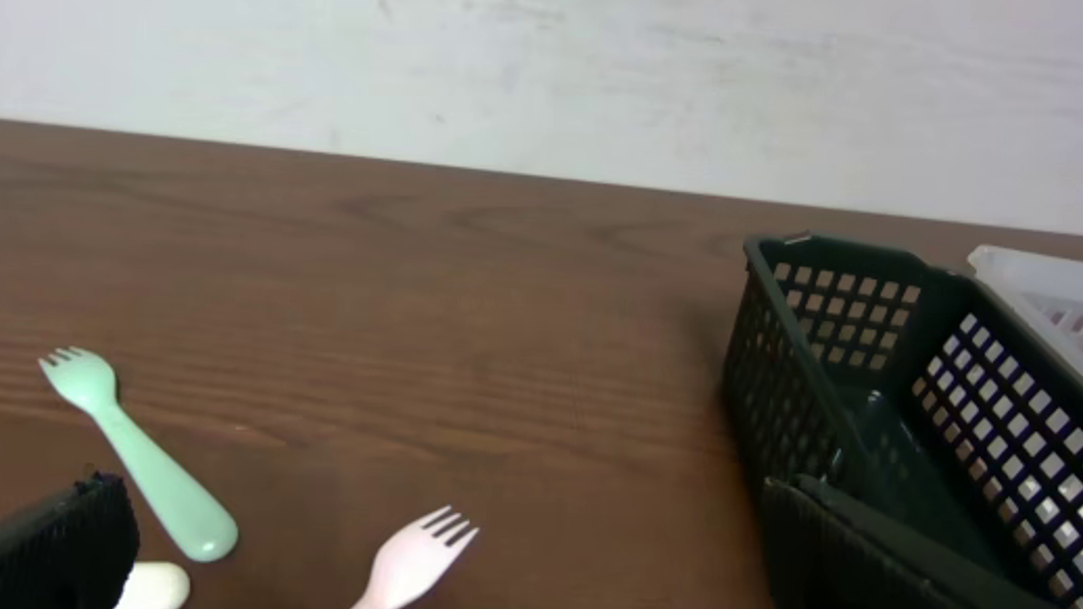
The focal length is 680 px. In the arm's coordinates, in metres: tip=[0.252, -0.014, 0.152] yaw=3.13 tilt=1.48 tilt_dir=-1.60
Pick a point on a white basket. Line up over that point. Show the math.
White basket: at (1050, 288)
Going straight down, the gripper lands: below the image
Offset right in the image ≈ 0.360 m
Offset up in the image ≈ 0.256 m
Image right, in the arm's axes = (cos(yaw), sin(yaw)) = (cos(3.13), sin(3.13)) = (-1.000, 0.012)
Image up, in the arm's axes = (-sin(yaw), cos(yaw)) = (-0.012, -1.000)
Move = offset right × image right + offset up × image up = 0.360 × (-1.000, 0.012) + 0.256 × (-0.012, -1.000) = (-0.363, -0.252) m
Goal = tip + move = (0.252, -0.014) + (-0.363, -0.252) = (-0.111, -0.266) m
Distance to move = √((-0.363)² + (-0.252)²) = 0.442 m
Lined up already (within 0.02 m)? 0.442 ≥ 0.02, so no
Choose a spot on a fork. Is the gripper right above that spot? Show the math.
Fork: at (416, 555)
Going straight down, the gripper lands: below the image
Offset right in the image ≈ 0.012 m
Offset up in the image ≈ 0.106 m
Image right, in the arm's axes = (cos(yaw), sin(yaw)) = (cos(3.13), sin(3.13)) = (-1.000, 0.012)
Image up, in the arm's axes = (-sin(yaw), cos(yaw)) = (-0.012, -1.000)
Move = offset right × image right + offset up × image up = 0.012 × (-1.000, 0.012) + 0.106 × (-0.012, -1.000) = (-0.013, -0.106) m
Goal = tip + move = (0.252, -0.014) + (-0.013, -0.106) = (0.239, -0.120) m
Distance to move = √((-0.013)² + (-0.106)²) = 0.107 m
Lined up (within 0.02 m)? 0.107 ≥ 0.02, so no
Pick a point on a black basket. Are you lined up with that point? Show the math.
Black basket: at (902, 397)
Going straight down, the gripper lands: below the image
Offset right in the image ≈ 0.288 m
Offset up in the image ≈ 0.230 m
Image right, in the arm's axes = (cos(yaw), sin(yaw)) = (cos(3.13), sin(3.13)) = (-1.000, 0.012)
Image up, in the arm's axes = (-sin(yaw), cos(yaw)) = (-0.012, -1.000)
Move = offset right × image right + offset up × image up = 0.288 × (-1.000, 0.012) + 0.230 × (-0.012, -1.000) = (-0.291, -0.227) m
Goal = tip + move = (0.252, -0.014) + (-0.291, -0.227) = (-0.039, -0.241) m
Distance to move = √((-0.291)² + (-0.227)²) = 0.369 m
Lined up (within 0.02 m)? 0.369 ≥ 0.02, so no
